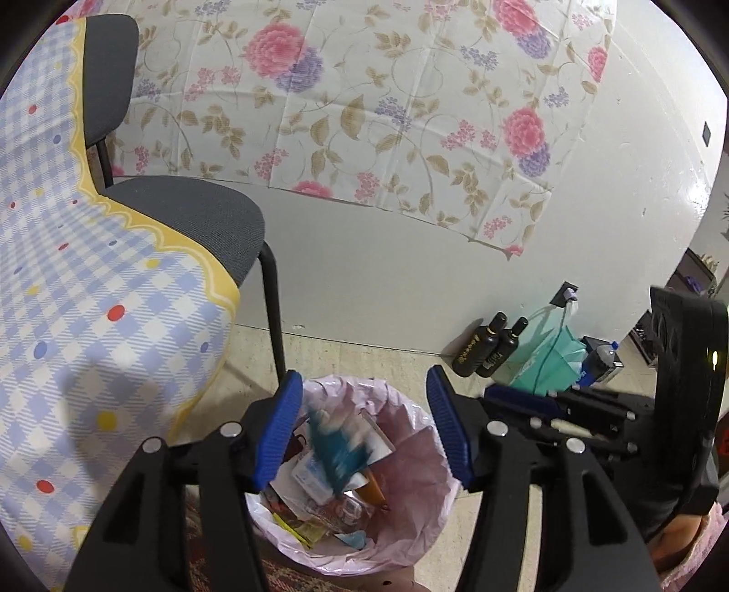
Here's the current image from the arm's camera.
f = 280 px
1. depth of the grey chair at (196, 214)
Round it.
24 cm
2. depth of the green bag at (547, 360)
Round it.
66 cm
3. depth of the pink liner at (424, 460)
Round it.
35 cm
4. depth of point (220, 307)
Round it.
20 cm
